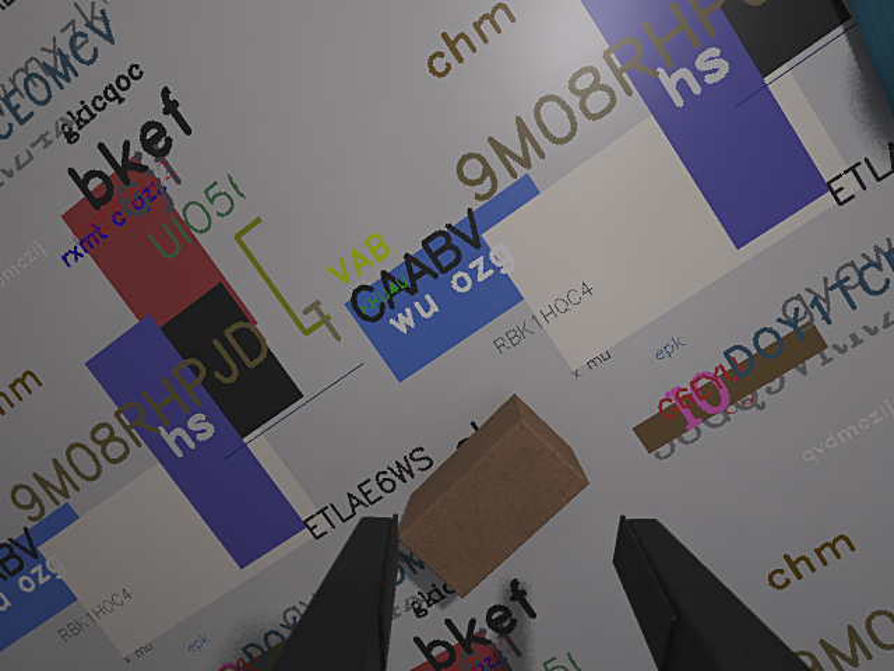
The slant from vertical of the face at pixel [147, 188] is 90 degrees.
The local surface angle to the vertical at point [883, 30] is 0 degrees.
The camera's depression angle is 81 degrees.
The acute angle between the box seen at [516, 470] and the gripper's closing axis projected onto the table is 47 degrees.
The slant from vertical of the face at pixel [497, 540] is 90 degrees.
